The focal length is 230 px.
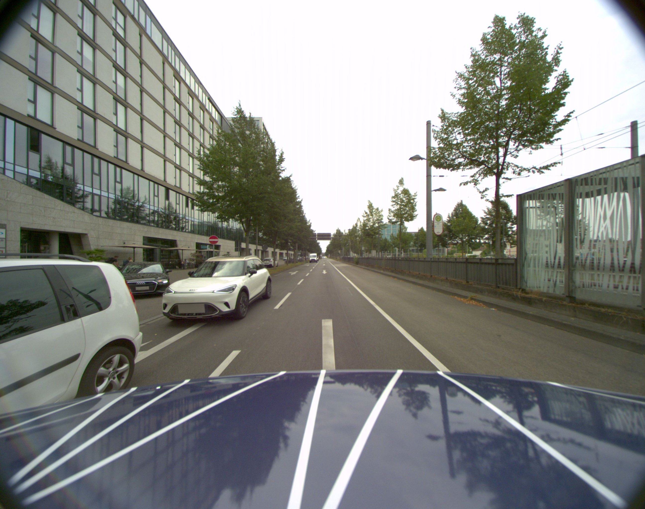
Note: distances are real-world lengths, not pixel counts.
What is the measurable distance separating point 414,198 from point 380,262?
7.17m

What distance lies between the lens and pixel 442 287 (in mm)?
9879

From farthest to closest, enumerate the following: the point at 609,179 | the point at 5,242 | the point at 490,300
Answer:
the point at 5,242 > the point at 490,300 > the point at 609,179

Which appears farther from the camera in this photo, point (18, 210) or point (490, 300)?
point (18, 210)

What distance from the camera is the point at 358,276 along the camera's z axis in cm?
1815

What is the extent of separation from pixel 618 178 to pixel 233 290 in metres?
7.96

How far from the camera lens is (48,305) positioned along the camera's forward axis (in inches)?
82.1

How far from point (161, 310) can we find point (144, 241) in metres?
24.6

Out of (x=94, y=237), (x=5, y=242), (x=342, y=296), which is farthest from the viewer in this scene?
(x=94, y=237)

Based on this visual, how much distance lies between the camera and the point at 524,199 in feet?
19.5

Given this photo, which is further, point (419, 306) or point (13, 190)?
point (13, 190)

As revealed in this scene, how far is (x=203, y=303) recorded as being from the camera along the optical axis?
4.98m

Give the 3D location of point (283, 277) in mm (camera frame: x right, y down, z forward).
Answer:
(-3300, 1697, 18552)

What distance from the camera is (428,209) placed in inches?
486

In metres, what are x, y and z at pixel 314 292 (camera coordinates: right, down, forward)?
(-0.45, 1.65, 10.57)

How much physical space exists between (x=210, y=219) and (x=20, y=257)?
81.6 feet

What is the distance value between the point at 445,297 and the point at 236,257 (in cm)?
4639

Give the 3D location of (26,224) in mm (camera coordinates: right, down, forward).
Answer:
(-18917, -2094, 14413)

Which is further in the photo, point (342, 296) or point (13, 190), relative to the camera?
point (13, 190)

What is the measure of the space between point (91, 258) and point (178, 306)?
20.0 m

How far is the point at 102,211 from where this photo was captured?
19907mm

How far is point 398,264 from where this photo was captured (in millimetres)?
16193

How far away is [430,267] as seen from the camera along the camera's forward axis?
37.1ft
